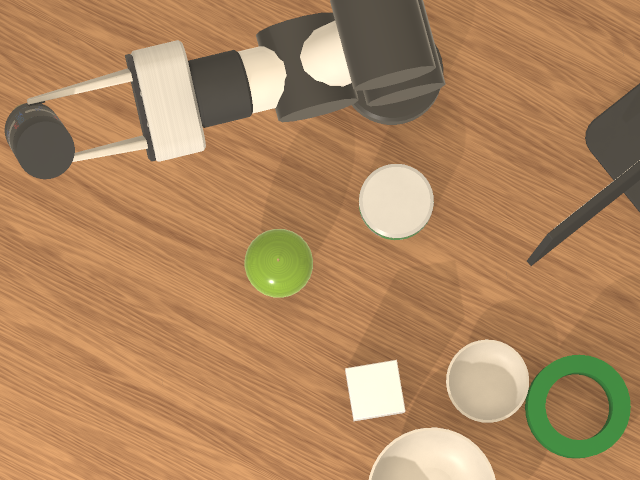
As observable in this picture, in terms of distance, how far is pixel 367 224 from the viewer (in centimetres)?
337.2

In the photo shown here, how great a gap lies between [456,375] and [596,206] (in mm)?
394

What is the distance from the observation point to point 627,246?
339.9 cm

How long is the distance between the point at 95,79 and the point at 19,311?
14.27 inches

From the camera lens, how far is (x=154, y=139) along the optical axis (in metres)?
3.157

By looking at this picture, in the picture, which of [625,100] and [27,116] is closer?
[27,116]

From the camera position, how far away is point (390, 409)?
3.324 meters

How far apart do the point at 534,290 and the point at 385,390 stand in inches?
8.50

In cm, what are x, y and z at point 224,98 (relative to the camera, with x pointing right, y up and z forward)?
(-10.1, 15.0, 314.7)

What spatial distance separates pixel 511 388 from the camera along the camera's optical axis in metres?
3.378

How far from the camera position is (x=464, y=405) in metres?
3.370

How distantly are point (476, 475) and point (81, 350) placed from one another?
0.472m

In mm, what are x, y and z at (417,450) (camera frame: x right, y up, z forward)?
(111, -239, 3365)

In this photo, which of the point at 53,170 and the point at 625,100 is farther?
the point at 625,100

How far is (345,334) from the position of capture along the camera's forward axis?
339.0 centimetres

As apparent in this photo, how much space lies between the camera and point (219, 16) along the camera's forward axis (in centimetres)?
342.5

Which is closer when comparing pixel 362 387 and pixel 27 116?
pixel 27 116

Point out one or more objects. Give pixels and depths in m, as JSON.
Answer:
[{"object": "block", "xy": [375, 390], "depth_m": 3.326}, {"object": "bottle", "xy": [39, 141], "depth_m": 3.038}]
